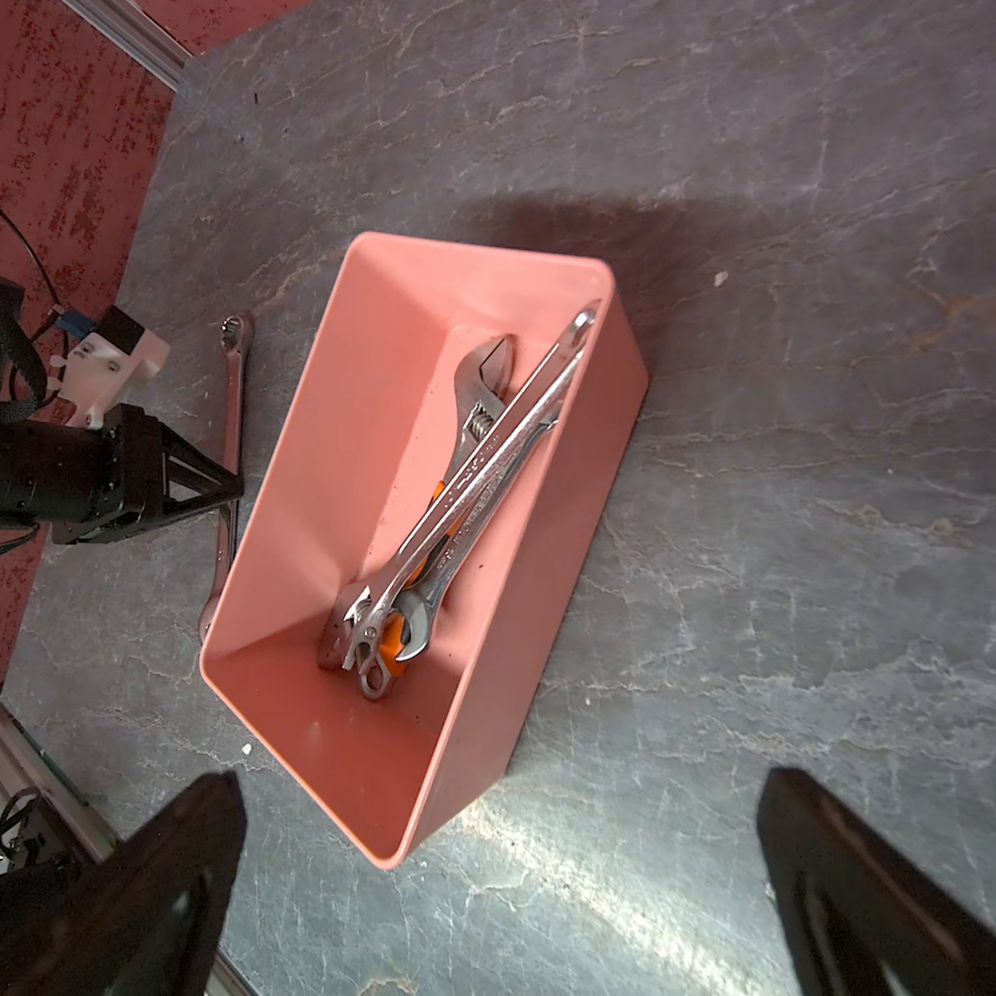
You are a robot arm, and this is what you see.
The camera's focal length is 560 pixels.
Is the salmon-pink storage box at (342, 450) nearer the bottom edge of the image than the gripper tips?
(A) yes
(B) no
B
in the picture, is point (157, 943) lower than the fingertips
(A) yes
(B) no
A
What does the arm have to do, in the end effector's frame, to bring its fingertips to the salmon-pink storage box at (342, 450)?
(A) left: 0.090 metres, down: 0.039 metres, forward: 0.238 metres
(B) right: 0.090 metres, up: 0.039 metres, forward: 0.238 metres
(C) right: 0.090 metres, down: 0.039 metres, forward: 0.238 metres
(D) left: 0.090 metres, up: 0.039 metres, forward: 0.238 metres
A
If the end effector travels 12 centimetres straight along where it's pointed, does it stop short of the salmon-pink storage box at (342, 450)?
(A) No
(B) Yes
B
